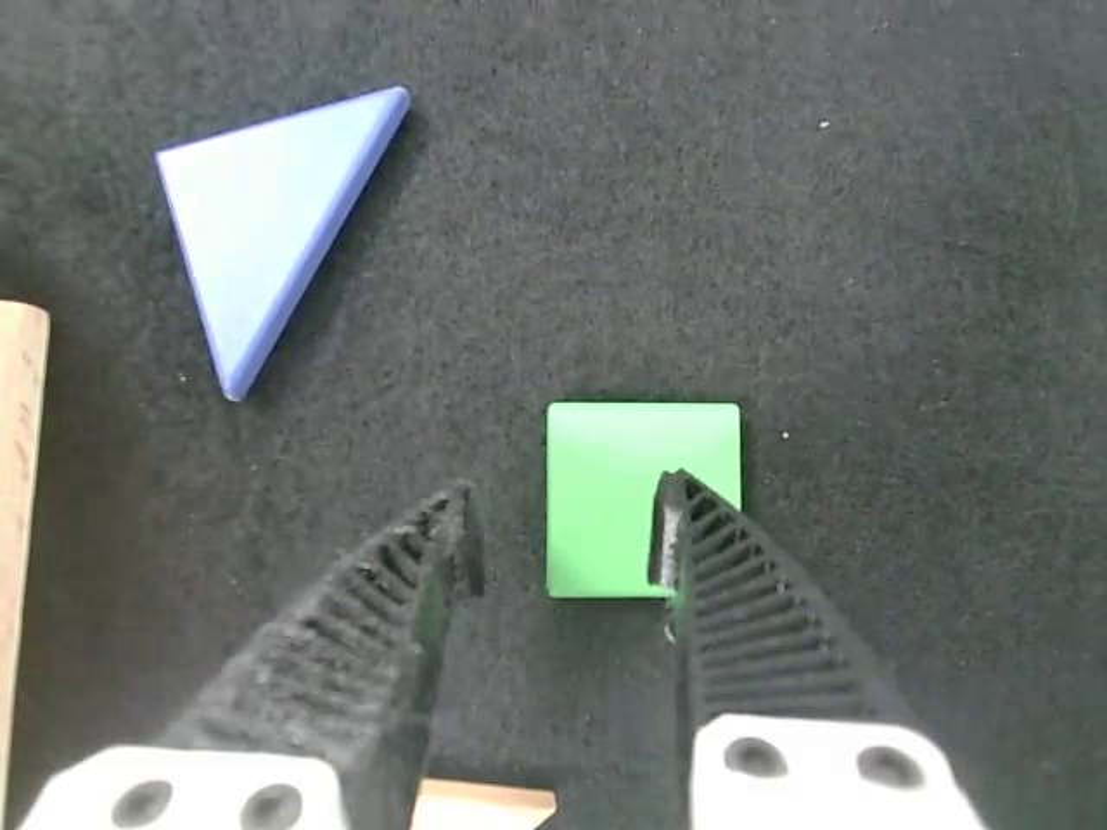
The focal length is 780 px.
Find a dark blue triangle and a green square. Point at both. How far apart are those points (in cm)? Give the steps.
Dark blue triangle: pixel (275, 217), depth: about 14.7 cm
Green square: pixel (633, 476), depth: about 14.4 cm
Offset across the image: about 8.2 cm
Depth offset = 14.7 - 14.4 = 0.3 cm
Distance = sqrt(offset across the image^2 + depth offset^2) = sqrt(8.2^2 + 0.3^2) = 8.2 cm
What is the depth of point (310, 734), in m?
0.081
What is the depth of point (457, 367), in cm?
15.3
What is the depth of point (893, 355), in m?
0.154
